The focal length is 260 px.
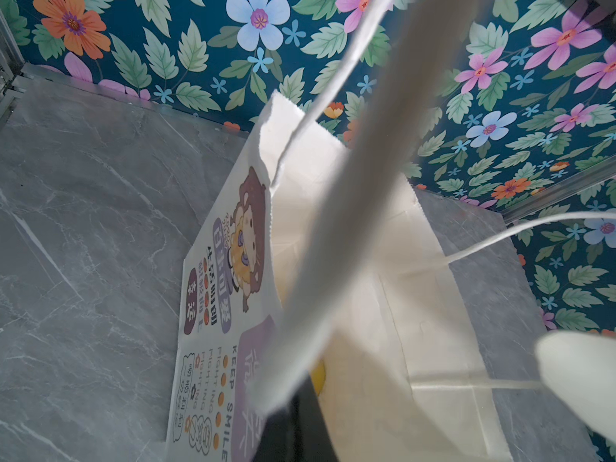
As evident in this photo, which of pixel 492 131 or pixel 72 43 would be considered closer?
pixel 72 43

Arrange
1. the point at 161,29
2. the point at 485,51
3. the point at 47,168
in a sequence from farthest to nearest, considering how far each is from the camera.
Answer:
the point at 485,51 > the point at 161,29 > the point at 47,168

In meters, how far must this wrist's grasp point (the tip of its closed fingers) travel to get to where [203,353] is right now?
0.116

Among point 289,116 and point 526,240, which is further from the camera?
point 526,240

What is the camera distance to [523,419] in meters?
0.515

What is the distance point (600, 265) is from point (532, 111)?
41.4 centimetres

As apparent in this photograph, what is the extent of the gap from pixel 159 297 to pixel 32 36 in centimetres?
41.6

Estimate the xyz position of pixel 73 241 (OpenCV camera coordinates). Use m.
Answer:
(-0.297, 0.013, 0.312)

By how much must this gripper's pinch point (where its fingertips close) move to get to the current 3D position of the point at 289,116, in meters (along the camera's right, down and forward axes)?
(-0.007, -0.115, 0.060)

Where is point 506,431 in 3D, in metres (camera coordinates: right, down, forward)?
(0.363, 0.343, 0.485)

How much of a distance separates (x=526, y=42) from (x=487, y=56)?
52 millimetres

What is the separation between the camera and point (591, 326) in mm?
647

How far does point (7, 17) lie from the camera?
0.346 m

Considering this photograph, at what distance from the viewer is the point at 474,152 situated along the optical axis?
0.615 meters

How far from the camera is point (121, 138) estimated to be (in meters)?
0.393

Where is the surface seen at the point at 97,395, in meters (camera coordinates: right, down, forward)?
(-0.229, 0.166, 0.266)

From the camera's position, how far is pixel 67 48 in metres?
0.381

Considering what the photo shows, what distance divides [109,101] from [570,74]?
783 millimetres

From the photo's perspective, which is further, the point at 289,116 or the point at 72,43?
the point at 72,43

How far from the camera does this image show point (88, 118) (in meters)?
0.385

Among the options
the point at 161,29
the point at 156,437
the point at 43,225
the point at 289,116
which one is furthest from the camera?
the point at 161,29

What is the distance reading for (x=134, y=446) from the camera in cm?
26.4

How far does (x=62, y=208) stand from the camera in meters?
0.321

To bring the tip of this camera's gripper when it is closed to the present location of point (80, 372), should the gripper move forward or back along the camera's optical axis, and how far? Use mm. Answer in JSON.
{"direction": "forward", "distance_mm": 174}

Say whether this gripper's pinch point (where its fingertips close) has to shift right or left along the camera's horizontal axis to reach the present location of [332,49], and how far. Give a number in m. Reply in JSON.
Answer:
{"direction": "right", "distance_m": 0.042}

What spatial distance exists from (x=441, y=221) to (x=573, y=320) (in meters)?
0.406

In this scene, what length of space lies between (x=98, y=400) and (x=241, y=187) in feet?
0.959
